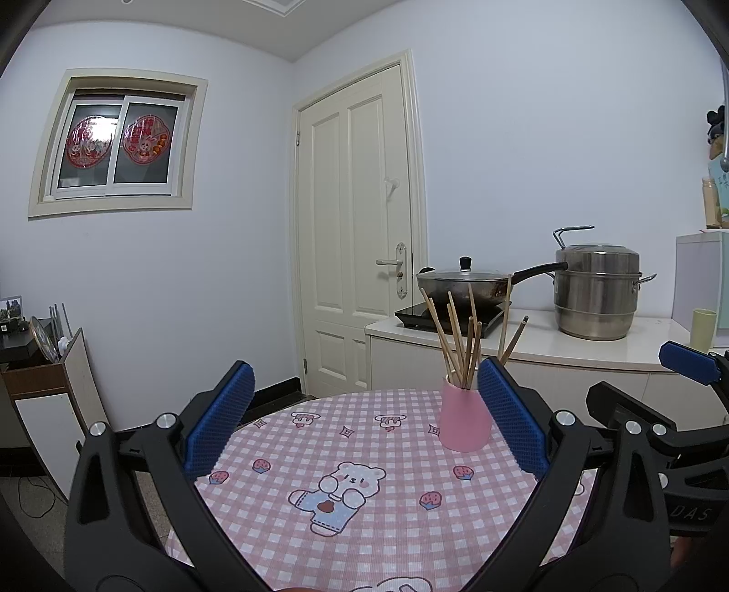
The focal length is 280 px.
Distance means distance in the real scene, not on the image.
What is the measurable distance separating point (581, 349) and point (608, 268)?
20.7cm

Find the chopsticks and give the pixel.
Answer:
[460,346]

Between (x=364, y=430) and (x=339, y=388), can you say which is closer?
(x=364, y=430)

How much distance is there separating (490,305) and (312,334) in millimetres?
1265

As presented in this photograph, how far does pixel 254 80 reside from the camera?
148.5cm

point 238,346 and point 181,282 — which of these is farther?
point 238,346

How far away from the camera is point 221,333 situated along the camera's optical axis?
148.4 cm

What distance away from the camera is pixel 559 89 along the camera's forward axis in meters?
0.728

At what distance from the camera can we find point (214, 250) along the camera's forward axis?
143.9 centimetres

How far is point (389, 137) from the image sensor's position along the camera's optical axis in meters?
1.265

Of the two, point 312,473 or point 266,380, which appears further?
point 266,380

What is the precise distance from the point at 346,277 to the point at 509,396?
1.468 m

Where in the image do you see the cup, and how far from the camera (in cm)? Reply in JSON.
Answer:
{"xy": [465, 418], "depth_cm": 33.4}

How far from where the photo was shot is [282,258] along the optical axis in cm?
179.5

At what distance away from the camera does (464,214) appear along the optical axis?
1088 millimetres

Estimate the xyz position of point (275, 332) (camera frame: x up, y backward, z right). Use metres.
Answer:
(-0.341, -1.776, -0.603)

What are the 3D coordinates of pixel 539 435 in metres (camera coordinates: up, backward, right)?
(-0.046, -0.063, 0.051)

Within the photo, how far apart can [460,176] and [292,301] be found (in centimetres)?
130.4

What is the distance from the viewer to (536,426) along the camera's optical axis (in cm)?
6.6
